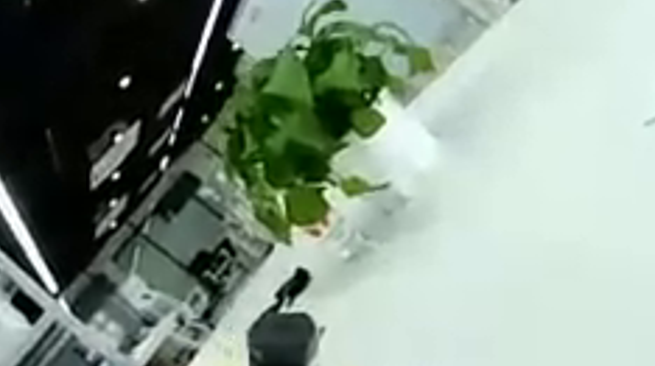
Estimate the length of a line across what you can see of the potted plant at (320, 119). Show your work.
Actual span ≈ 32.7 cm
Opposite edges: (241, 186), (413, 42)
Apparent span = √((413 - 241)² + (186 - 42)²) = 224 px
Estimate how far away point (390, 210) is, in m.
0.859
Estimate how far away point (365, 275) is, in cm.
76.9
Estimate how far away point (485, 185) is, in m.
0.594
